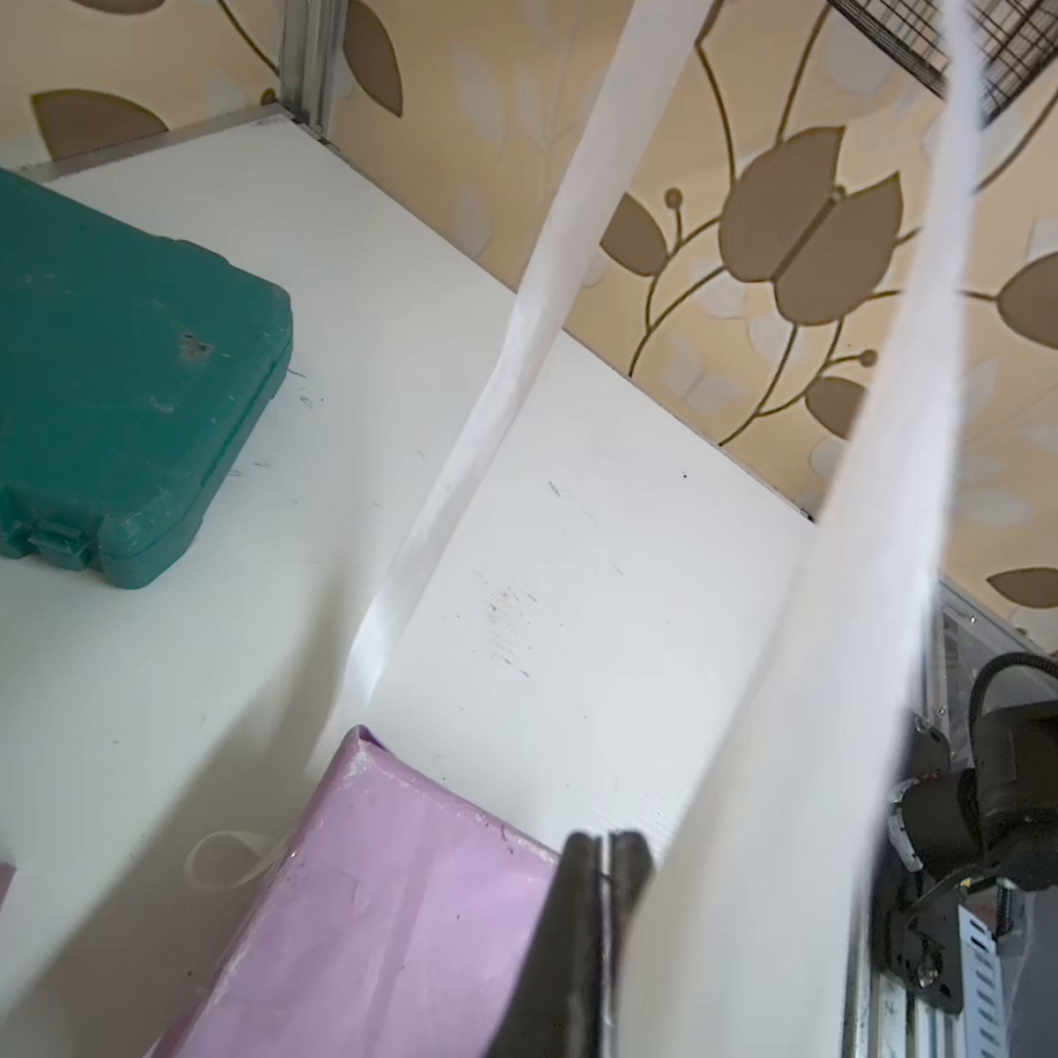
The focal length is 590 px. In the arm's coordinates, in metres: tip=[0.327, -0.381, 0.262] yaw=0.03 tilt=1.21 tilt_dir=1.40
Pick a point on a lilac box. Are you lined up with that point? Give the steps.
Lilac box: at (371, 964)
Going straight down, the gripper lands at: (607, 861)
Offset right in the picture ~ -0.009 m
Offset up in the picture ~ -0.001 m
Picture right, in the arm's axes = (cos(yaw), sin(yaw)) = (cos(0.03), sin(0.03)) = (1.000, 0.030)
Picture up, in the arm's axes = (-sin(yaw), cos(yaw)) = (-0.030, 1.000)
Move = offset right * picture right + offset up * picture up = -0.009 * (1.000, 0.030) + (-0.001) * (-0.030, 1.000) = (-0.009, -0.001) m
Goal = tip + move = (0.327, -0.381) + (-0.009, -0.001) = (0.318, -0.382) m
Distance to move = sqrt((-0.009)**2 + (-0.001)**2) = 0.009 m
Lined up (within 0.02 m)? 0.009 < 0.02, so yes
